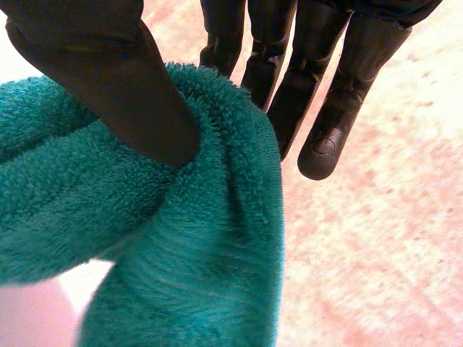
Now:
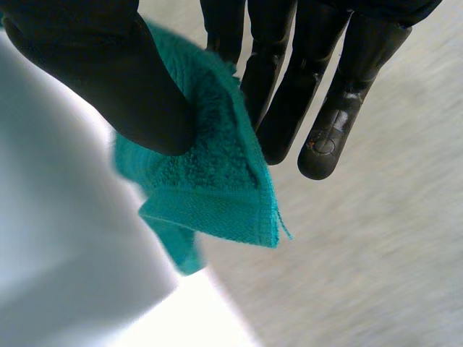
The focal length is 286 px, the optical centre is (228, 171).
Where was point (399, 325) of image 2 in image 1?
out of view
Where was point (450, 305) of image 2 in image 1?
out of view
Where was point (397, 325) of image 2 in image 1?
out of view
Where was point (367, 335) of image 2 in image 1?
out of view
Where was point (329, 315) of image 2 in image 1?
out of view
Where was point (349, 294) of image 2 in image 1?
out of view
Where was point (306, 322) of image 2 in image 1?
out of view
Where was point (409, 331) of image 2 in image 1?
out of view
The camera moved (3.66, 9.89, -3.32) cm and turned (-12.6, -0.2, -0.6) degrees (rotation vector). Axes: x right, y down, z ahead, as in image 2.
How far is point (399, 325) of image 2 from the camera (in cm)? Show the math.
In image 1: out of view, so can't triangulate
Depth: about 59.1 cm
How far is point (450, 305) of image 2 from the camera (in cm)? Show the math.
In image 1: out of view, so can't triangulate
Depth: about 56.0 cm
